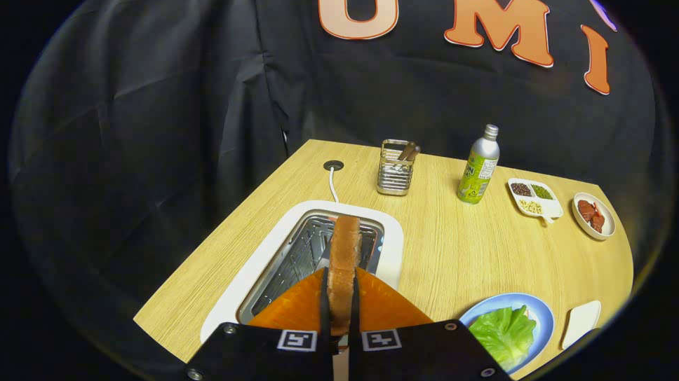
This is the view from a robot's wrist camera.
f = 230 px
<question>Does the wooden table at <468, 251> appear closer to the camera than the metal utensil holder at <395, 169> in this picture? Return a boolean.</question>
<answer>True</answer>
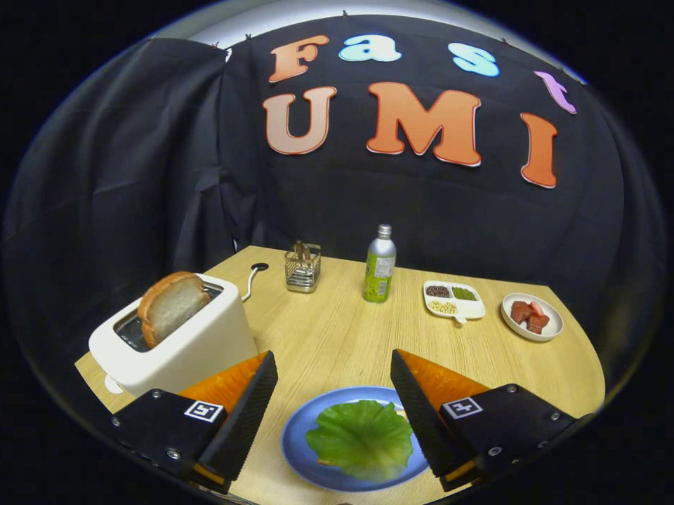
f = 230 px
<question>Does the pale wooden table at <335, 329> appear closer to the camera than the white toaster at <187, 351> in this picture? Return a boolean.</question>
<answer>False</answer>
